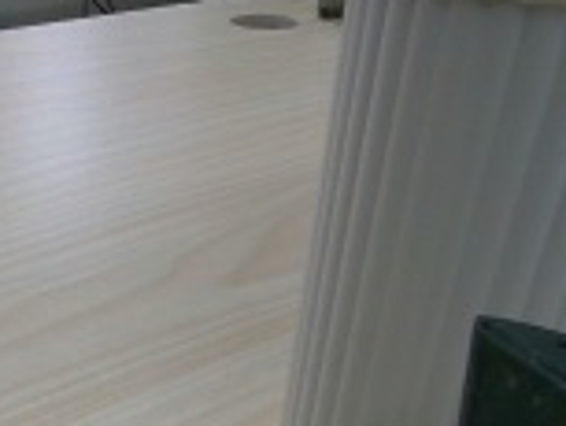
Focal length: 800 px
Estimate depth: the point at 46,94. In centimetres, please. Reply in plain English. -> About 41.6 cm.
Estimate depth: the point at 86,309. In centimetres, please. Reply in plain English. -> About 22.9 cm.
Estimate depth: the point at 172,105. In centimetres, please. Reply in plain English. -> About 41.5 cm.
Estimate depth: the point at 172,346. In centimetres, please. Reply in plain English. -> About 21.8 cm.
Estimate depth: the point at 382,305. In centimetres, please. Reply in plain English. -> About 13.0 cm.
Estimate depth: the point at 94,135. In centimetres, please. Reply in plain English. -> About 36.3 cm.
